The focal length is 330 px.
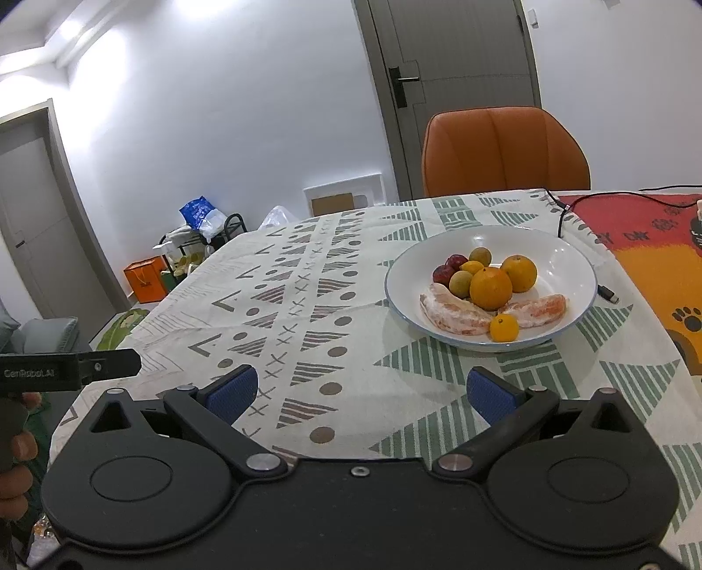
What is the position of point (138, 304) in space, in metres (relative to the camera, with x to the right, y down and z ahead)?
(-1.930, 0.127, 2.381)

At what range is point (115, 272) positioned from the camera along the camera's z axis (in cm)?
223.9

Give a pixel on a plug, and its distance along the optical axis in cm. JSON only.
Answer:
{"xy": [609, 293], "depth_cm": 26.2}

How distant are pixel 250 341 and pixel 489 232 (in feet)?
1.00

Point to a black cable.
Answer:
(566,210)

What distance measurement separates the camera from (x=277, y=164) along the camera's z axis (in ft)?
5.87

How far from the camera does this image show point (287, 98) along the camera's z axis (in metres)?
1.57

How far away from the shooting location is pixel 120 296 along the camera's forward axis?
225.1cm

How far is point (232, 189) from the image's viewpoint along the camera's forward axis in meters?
1.90

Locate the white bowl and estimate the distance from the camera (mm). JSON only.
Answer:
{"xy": [566, 258], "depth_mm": 290}

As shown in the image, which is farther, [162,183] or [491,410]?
[162,183]

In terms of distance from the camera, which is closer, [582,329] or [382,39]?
[582,329]

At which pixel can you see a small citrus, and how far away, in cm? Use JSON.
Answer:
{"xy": [503, 328], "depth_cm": 24.3}

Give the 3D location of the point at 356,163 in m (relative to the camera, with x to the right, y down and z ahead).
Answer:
(-0.022, -0.703, 1.739)

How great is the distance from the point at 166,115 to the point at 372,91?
135.3 cm

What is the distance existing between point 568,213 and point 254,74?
1.80 metres

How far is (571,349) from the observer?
0.755 feet

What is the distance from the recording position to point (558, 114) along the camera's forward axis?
4.027ft

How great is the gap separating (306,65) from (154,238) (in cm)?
169.3

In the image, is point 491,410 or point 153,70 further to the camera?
point 153,70

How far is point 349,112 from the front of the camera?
5.203 feet
